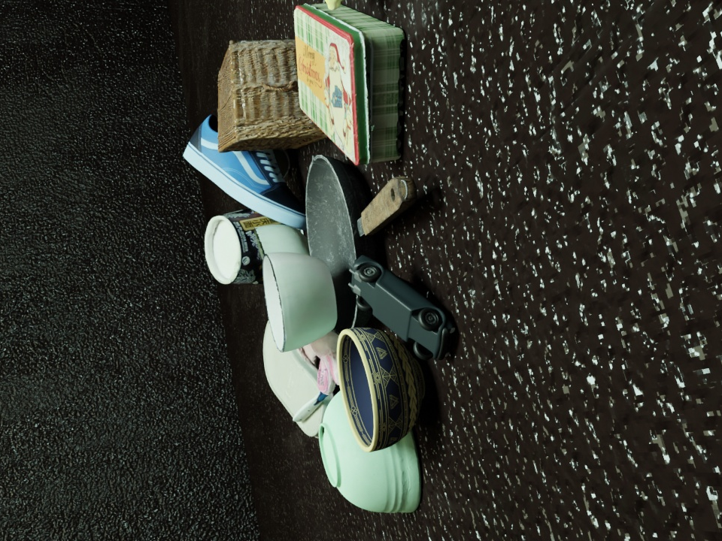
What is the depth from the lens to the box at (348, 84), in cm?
65.2
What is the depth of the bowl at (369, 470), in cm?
73.2
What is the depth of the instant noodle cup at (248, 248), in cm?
105.7
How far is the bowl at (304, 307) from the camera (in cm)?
78.6
